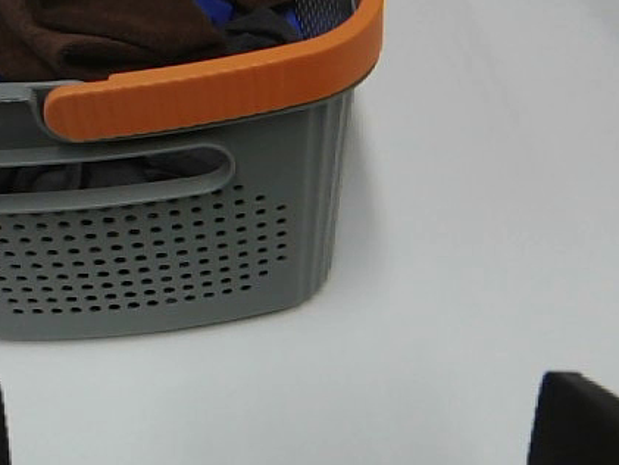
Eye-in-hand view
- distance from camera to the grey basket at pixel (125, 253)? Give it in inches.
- 13.9 in
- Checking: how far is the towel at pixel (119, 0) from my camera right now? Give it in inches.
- 16.4 in
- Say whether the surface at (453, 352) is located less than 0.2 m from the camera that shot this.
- nope
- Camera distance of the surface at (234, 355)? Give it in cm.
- 41.5 cm
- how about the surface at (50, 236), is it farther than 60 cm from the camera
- nope
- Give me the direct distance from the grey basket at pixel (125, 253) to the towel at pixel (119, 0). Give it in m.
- 0.159 m
